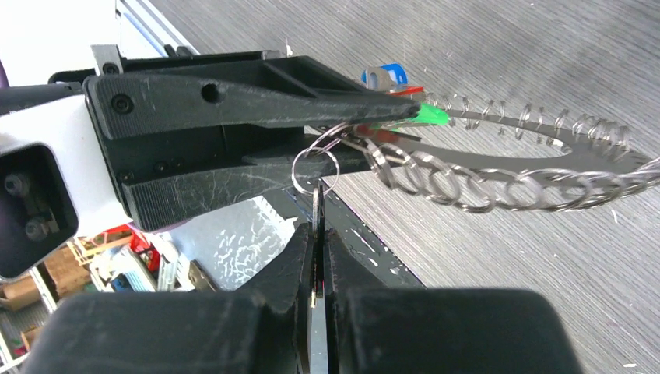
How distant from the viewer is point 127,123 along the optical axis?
124 mm

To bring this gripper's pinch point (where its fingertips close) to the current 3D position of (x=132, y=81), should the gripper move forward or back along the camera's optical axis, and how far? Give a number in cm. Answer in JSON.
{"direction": "back", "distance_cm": 2.9}

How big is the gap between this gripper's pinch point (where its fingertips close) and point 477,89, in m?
0.198

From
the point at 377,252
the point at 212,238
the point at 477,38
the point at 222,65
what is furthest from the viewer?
the point at 212,238

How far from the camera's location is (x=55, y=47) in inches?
23.18

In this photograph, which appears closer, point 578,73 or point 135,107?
point 135,107

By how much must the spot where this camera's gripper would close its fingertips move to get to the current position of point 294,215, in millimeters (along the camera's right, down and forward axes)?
(-39, 15, 310)

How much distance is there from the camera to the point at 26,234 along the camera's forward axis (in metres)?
0.124

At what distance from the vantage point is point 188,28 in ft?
1.601

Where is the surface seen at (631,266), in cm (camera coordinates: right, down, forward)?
(21.9, 5.4, 23.9)

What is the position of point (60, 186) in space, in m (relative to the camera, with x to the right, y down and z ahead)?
(-0.108, -0.002, 0.135)

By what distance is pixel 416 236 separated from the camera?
350 millimetres

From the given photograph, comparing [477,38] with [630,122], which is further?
[477,38]

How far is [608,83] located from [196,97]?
0.822ft

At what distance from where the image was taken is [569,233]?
0.257 m

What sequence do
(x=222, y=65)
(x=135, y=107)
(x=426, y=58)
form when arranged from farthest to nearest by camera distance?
(x=426, y=58)
(x=222, y=65)
(x=135, y=107)

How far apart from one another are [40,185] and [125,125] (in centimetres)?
4.3

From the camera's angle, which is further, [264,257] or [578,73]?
[264,257]

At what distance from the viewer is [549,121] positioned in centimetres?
24.3

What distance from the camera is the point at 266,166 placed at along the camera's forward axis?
0.141 m

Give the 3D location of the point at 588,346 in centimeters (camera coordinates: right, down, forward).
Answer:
(21.7, 12.8, 27.4)

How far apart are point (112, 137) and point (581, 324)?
0.349 metres

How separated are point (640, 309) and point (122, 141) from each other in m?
0.347

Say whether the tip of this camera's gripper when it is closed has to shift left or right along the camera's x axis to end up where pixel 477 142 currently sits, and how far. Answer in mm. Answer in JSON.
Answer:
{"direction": "right", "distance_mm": 130}

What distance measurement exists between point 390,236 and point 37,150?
0.311 metres

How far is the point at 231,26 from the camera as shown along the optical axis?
0.428 metres

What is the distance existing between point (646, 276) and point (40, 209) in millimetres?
357
